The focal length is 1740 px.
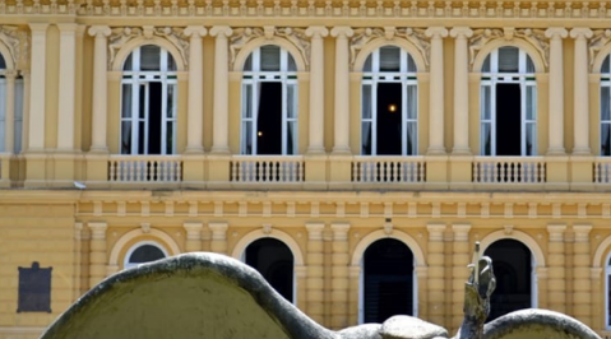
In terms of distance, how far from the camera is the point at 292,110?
4304 centimetres

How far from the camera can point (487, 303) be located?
11.8 m

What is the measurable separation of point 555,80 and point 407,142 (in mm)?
3919

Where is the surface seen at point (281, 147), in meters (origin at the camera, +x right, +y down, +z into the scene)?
(-0.59, -0.55, 42.98)

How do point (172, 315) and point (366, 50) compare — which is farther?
point (366, 50)

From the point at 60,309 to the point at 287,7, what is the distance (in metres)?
9.03

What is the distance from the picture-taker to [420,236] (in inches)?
1655

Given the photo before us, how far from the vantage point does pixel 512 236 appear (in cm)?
4190

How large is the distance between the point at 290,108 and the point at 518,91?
5.64 meters

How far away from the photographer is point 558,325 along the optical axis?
1279 centimetres

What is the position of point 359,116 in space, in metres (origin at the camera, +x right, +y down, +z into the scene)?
(1.31, -1.30, 42.68)

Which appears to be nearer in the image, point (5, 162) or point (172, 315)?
point (172, 315)

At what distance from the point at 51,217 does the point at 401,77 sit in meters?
9.10

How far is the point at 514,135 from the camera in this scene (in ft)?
141

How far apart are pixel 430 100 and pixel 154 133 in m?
6.81

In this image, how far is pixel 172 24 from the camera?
140 feet

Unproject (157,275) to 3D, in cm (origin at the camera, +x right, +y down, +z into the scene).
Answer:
(-108, 78, 1284)

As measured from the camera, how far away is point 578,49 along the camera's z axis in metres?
42.3

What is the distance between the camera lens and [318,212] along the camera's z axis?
4200 centimetres

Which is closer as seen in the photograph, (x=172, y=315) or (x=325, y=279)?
(x=172, y=315)

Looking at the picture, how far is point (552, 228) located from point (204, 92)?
9115 mm
